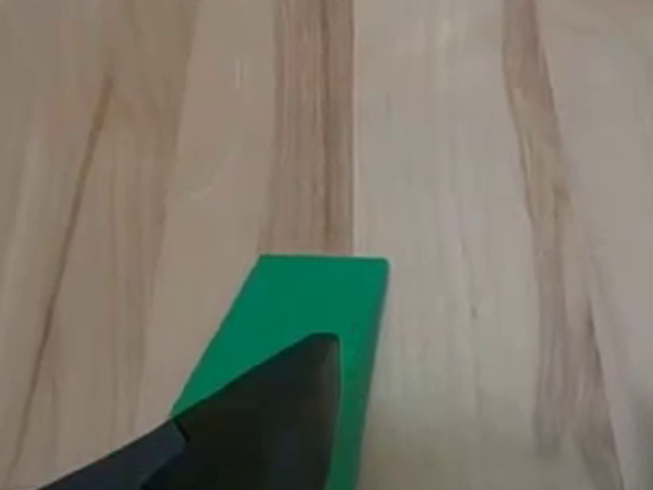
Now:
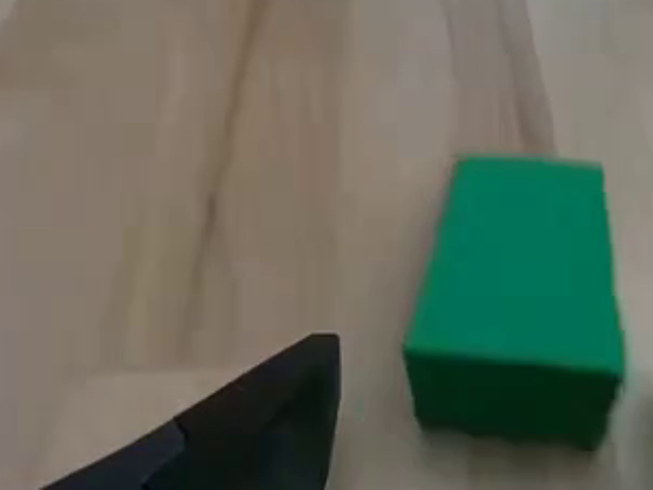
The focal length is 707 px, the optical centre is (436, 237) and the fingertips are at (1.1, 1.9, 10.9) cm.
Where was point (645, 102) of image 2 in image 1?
[450, 185]
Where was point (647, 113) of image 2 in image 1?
[447, 195]
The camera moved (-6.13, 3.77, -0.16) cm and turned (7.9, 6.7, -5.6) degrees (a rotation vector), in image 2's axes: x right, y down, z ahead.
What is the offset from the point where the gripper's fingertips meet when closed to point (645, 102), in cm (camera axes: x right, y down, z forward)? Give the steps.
Same point in image 1: (450, 185)
Lens distortion: small
Without the rotation = (450, 185) rotated by (-7.9, -6.7, 5.6) degrees = (367, 280)
Shift in x = 367 - 645 = -278 px
Pixels from centre = 367 - 436 = -69 px
Depth = (focal length × move right - pixels from centre × move ahead) / shift = (707 × (-6.13) - (-69) × (-0.16)) / (-278) = (-4333.91 - 11.04) / (-278) = -4344.95 / (-278) = 15.6 cm
Right of the camera = (x - centre x) × depth / focal length = (645 - 436) × 15.6 / 707 = 4.6 cm
Down from the camera = (y - centre y) × depth / focal length = (102 - 237) × 15.6 / 707 = -3.0 cm
Offset = (right, down, depth) - fingertips = (4.6, -3.0, 15.6) - (1.1, 1.9, 10.9) = (3.5, -4.9, 4.7) cm
Between the fingers? no
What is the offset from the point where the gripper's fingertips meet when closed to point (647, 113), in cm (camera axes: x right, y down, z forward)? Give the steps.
Same point in image 1: (447, 195)
Lens distortion: small
Without the rotation = (447, 195) rotated by (-7.9, -6.7, 5.6) degrees = (363, 290)
Shift in x = 363 - 647 = -284 px
Pixels from centre = 363 - 436 = -73 px
Depth = (focal length × move right - pixels from centre × move ahead) / shift = (707 × (-6.13) - (-73) × (-0.16)) / (-284) = (-4333.91 - 11.68) / (-284) = -4345.59 / (-284) = 15.3 cm
Right of the camera = (x - centre x) × depth / focal length = (647 - 436) × 15.3 / 707 = 4.6 cm
Down from the camera = (y - centre y) × depth / focal length = (113 - 237) × 15.3 / 707 = -2.7 cm
Offset = (right, down, depth) - fingertips = (4.6, -2.7, 15.3) - (1.1, 1.9, 10.9) = (3.5, -4.6, 4.4) cm
Between the fingers? no
